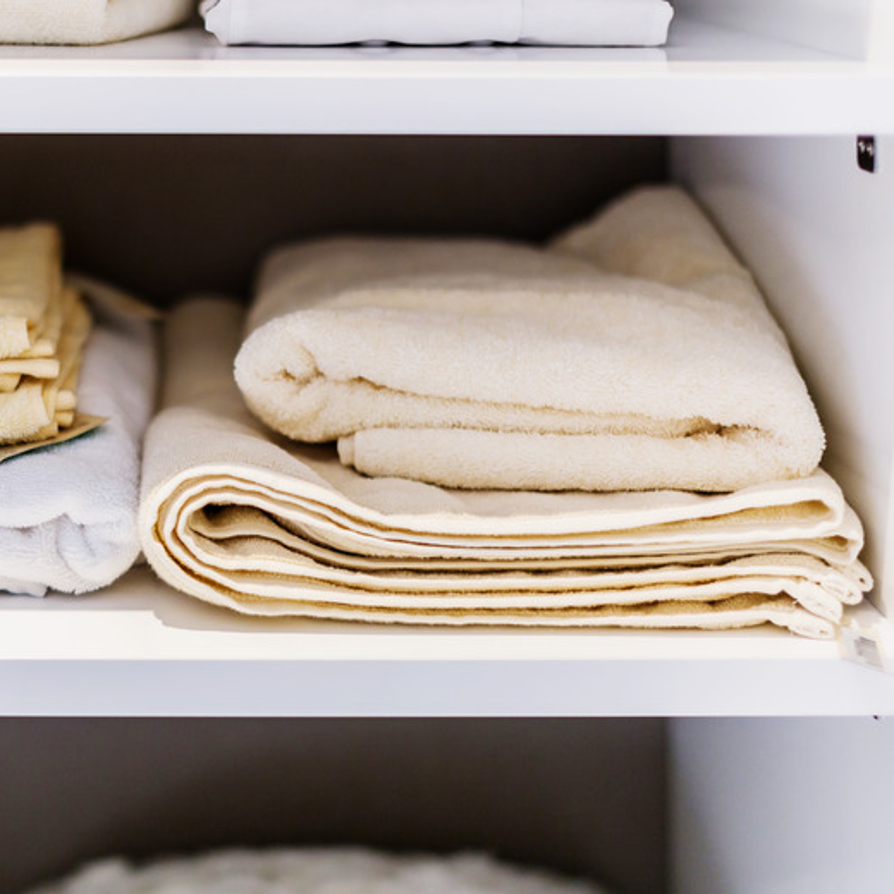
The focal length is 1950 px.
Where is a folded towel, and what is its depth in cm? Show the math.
Location: (465, 538)
Edge pixels: (145, 482), (862, 590)
Size in pixels = √((862 - 145)² + (590 - 482)²) = 725 px
True size ≈ 36.0 cm
Distance from the camera = focal length × true size / size in pixels = 1950 × 36.0 / 725 = 96.8 cm
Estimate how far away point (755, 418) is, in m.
0.98
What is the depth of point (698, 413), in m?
0.99
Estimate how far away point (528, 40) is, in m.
1.01
